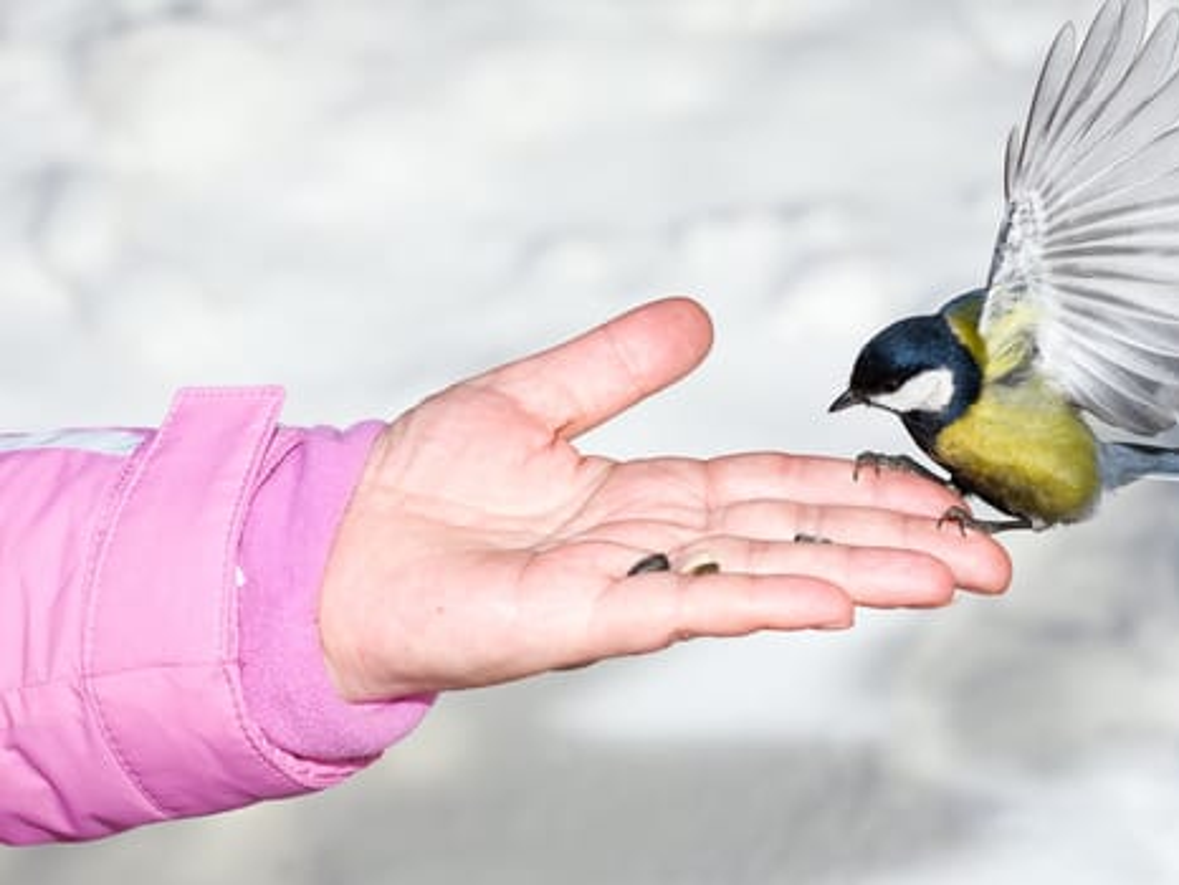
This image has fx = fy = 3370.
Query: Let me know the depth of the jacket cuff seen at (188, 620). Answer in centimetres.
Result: 86.3 cm.
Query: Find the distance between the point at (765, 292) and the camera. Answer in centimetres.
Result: 121.4 cm.
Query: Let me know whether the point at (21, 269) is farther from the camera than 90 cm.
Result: Yep.
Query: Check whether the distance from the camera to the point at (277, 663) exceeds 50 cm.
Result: Yep.
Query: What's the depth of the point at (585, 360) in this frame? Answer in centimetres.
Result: 94.5 cm.
